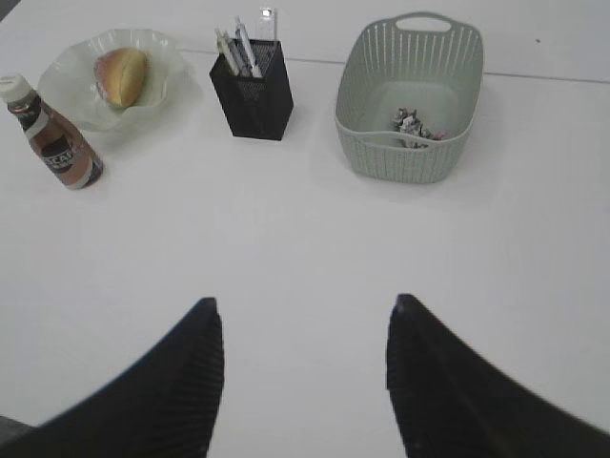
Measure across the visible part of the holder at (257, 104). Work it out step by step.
Physical size ≈ 9.5 cm
Edge pixels: (220, 99), (289, 85)
Size in pixels = √((289 − 220)² + (99 − 85)²) = 70 px
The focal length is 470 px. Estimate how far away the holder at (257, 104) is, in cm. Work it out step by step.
Depth = focal length × physical size ÷ size in pixels = 470 × 9.5 ÷ 70 = 63.8 cm
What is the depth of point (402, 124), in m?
0.59
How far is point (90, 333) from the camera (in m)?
0.51
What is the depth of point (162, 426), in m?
0.07
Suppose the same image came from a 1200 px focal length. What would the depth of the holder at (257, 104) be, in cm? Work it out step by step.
Depth = focal length × physical size ÷ size in pixels = 1200 × 9.5 ÷ 70 = 162.9 cm
